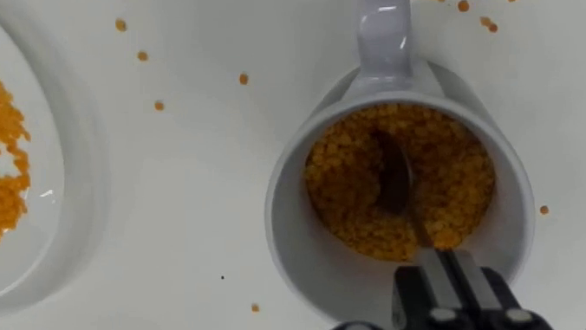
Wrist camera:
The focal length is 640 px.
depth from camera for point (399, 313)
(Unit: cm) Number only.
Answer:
15.3
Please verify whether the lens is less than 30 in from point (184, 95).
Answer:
Yes
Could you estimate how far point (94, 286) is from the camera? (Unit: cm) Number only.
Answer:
34.9
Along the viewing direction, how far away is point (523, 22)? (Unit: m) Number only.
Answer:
0.268
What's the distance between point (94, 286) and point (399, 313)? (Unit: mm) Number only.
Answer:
239
